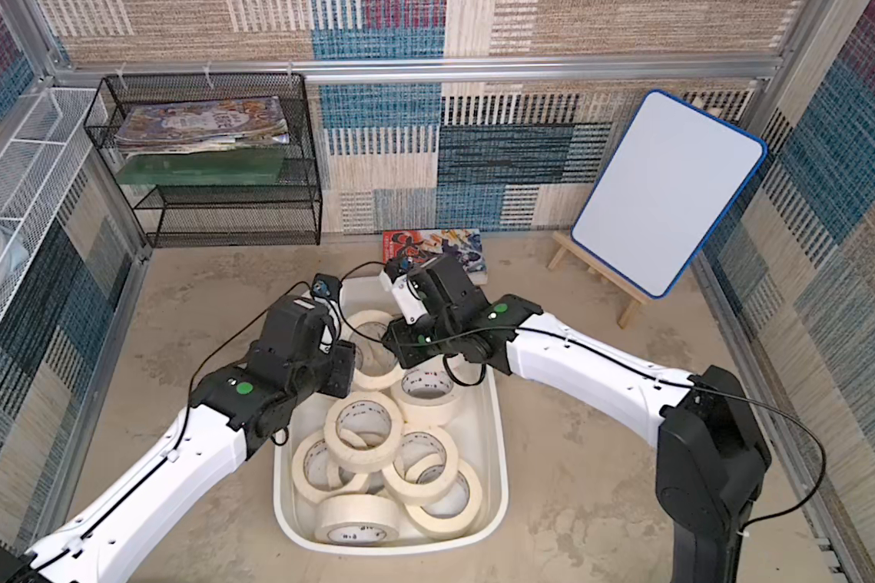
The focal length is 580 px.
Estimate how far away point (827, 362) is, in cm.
91.0
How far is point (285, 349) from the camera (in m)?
0.60
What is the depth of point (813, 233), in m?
0.94
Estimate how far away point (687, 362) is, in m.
1.03
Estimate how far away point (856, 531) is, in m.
0.86
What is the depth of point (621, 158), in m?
1.03
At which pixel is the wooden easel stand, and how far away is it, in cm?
(583, 257), 108.8 cm
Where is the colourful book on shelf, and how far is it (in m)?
(243, 120), 0.878 m
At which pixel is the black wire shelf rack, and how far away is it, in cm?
(231, 154), 82.9 cm
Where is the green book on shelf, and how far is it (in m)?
(245, 165), 1.041 m
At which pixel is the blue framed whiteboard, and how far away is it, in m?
(673, 167), 0.877 m
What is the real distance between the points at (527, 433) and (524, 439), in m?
0.01
